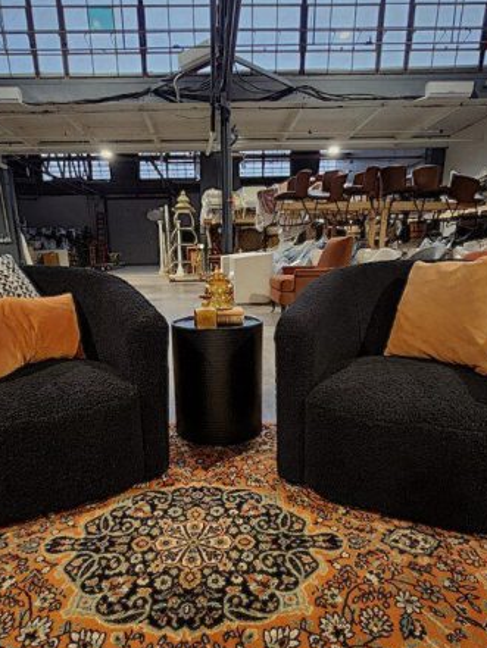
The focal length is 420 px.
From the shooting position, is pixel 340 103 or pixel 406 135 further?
pixel 406 135

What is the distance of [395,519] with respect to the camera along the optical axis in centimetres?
135

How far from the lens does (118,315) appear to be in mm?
1619

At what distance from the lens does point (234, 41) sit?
18.3 feet

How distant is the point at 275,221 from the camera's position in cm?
909

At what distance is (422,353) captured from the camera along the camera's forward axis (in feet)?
5.65

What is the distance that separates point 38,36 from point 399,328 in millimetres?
9611

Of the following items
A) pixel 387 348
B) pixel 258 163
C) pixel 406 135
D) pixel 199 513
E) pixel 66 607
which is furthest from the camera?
pixel 258 163

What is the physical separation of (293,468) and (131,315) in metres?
0.83

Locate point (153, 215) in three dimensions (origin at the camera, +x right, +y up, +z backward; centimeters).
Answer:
(-256, 299, -1201)

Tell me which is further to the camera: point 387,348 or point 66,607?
point 387,348

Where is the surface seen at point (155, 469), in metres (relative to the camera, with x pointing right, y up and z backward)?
(-0.35, -0.58, -1.58)

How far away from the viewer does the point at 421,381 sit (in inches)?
57.0

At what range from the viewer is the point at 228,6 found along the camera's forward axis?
5015 mm

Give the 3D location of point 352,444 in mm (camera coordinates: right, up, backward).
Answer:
(352, -398, -1337)

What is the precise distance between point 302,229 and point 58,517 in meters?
8.46

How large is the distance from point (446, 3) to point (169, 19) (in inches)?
209

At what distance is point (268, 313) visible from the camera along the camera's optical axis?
561 cm

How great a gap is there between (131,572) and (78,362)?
34.9 inches

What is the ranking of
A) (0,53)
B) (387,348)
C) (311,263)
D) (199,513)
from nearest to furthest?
1. (199,513)
2. (387,348)
3. (311,263)
4. (0,53)

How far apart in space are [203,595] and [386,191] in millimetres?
5396

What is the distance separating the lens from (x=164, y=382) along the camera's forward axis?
154 cm

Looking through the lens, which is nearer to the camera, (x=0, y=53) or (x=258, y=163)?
(x=0, y=53)
